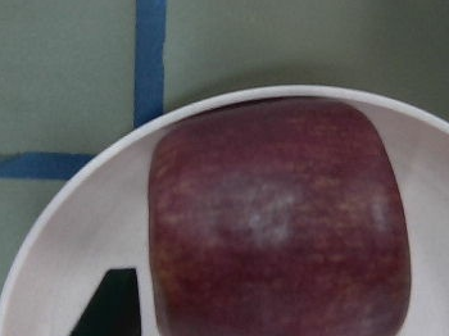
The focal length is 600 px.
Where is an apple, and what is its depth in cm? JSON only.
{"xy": [280, 249], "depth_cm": 13.4}
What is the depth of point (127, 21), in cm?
19.7
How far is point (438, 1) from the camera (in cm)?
20.4
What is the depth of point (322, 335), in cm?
13.7
